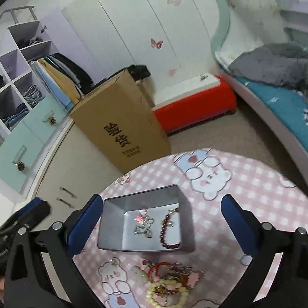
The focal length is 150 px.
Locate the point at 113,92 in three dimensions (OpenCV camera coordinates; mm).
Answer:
(-240, -356, 780)

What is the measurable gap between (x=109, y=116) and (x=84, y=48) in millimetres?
875

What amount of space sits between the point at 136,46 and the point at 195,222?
1485 millimetres

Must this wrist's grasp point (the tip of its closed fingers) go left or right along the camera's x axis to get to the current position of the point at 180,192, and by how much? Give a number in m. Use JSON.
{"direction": "right", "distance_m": 0.028}

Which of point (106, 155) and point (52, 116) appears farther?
point (106, 155)

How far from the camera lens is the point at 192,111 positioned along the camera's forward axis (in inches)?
49.75

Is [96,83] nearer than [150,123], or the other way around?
[150,123]

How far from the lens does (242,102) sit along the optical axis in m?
1.33

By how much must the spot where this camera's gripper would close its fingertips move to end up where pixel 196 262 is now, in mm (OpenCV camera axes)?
(54, 127, 41)

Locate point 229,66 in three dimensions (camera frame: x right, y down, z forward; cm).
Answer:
(63.6, -75.8, 97.6)

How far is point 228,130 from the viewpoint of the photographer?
120.7cm

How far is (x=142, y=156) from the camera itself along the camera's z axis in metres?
1.17

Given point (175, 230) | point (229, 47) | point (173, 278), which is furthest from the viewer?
point (229, 47)

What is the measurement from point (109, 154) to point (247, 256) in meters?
1.14

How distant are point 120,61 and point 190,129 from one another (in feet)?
3.31

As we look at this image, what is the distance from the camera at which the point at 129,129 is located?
3.239ft

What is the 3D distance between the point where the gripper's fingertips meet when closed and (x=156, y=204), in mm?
137

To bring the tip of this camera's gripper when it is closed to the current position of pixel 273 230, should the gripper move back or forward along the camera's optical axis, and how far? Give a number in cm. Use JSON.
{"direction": "back", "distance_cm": 7.7}

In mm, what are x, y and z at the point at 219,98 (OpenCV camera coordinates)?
(588, -498, 1161)

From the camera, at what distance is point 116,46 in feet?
3.62

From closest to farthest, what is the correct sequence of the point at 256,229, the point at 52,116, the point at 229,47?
the point at 256,229, the point at 52,116, the point at 229,47

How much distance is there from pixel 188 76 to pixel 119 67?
2.354 feet

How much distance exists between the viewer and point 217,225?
0.19 metres

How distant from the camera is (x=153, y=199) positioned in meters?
0.24

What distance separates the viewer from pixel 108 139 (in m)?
1.04

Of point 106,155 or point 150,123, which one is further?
point 106,155

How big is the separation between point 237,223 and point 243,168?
184mm
